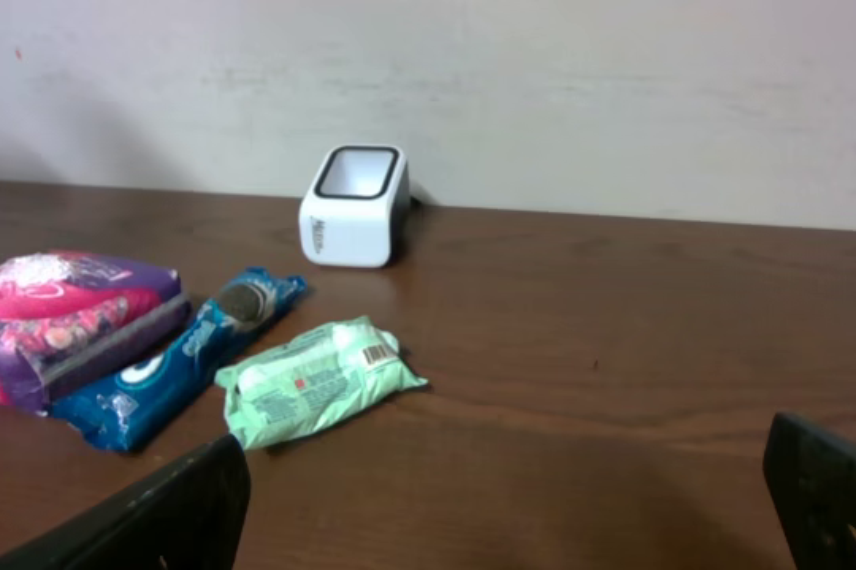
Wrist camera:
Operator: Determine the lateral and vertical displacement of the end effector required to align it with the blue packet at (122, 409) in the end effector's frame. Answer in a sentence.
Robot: Shift 22.1 cm to the left and 12.3 cm down.
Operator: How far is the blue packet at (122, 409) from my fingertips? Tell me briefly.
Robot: About 30.5 cm straight-line.
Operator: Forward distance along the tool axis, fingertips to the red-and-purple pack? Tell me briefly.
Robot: About 22.8 cm, forward only.
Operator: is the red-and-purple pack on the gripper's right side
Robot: no
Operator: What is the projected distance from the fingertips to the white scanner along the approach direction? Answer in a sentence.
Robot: That'd be 38.4 cm.
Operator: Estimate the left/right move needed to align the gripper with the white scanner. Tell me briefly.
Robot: Close to 12.8 cm to the left.
